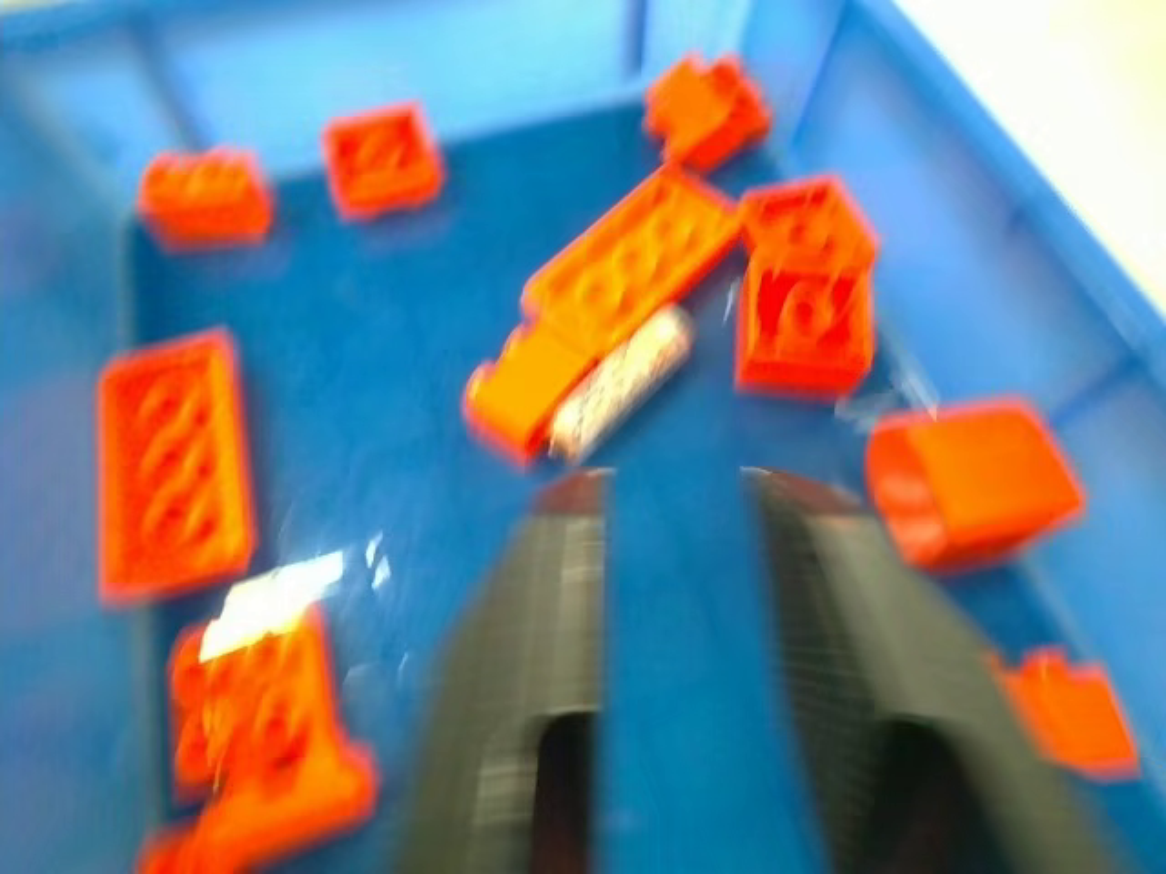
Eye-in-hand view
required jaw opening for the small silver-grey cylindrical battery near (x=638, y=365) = 0.015 m
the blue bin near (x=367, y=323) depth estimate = 0.204 m
